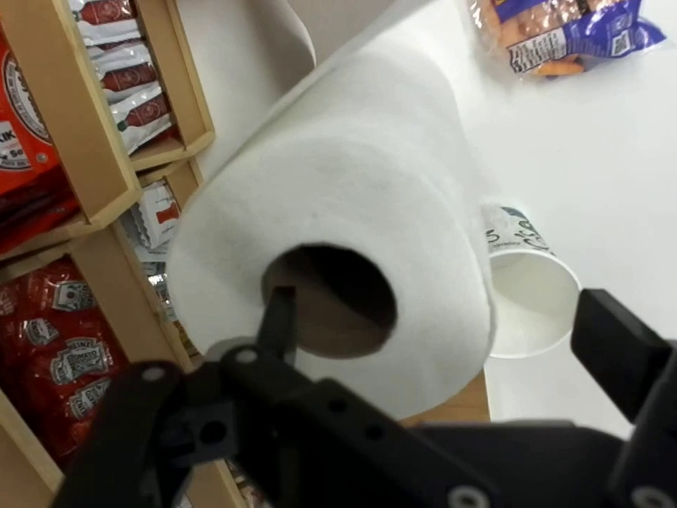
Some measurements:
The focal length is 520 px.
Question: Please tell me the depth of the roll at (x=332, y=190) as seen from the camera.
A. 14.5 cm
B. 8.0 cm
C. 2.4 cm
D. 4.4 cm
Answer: A. 14.5 cm

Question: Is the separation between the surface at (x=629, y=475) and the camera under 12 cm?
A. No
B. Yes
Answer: B. Yes

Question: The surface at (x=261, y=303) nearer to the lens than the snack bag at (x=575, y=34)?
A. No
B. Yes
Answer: B. Yes

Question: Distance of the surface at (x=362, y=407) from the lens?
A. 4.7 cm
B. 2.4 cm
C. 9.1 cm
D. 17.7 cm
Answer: C. 9.1 cm

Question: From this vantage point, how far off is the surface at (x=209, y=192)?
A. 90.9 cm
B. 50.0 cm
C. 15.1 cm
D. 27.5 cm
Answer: C. 15.1 cm

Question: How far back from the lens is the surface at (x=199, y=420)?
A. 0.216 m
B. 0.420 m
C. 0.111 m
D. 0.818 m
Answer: C. 0.111 m

